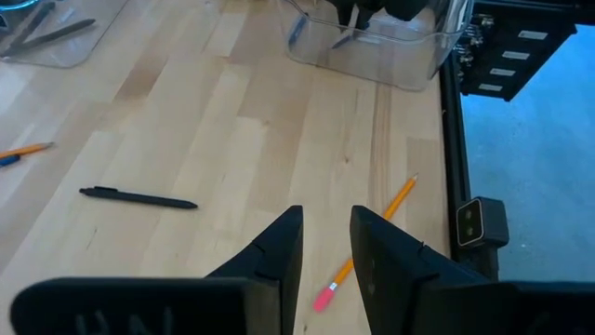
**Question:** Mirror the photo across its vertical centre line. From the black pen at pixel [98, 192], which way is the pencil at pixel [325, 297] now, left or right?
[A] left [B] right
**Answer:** [A]

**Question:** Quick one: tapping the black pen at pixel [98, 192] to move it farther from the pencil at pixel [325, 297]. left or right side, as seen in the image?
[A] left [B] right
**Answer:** [B]

